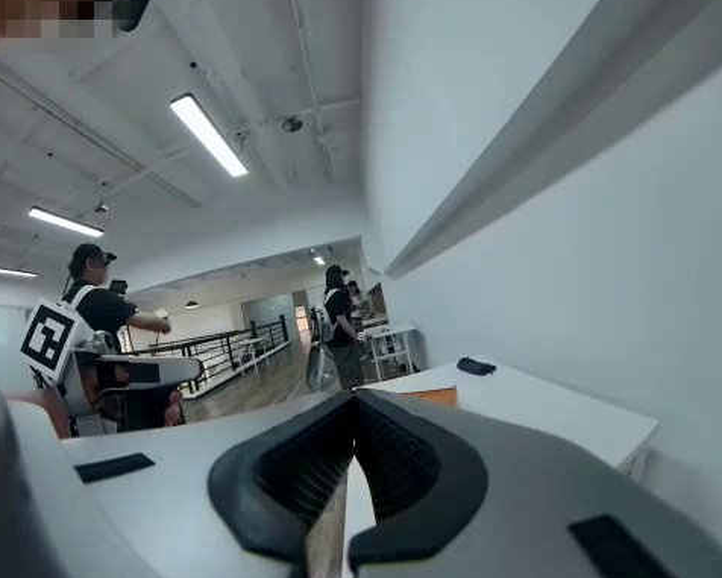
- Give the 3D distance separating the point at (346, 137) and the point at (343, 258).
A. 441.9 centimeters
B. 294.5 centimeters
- B.
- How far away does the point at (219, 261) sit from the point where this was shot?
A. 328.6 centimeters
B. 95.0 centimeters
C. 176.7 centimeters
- A.
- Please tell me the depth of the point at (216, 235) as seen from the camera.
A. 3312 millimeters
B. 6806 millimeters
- A.
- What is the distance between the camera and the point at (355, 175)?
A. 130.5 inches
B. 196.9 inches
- A.
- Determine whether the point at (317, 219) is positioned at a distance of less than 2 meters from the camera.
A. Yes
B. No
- B.
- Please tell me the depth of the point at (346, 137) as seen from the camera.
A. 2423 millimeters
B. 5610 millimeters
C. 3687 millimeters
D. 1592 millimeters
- A.
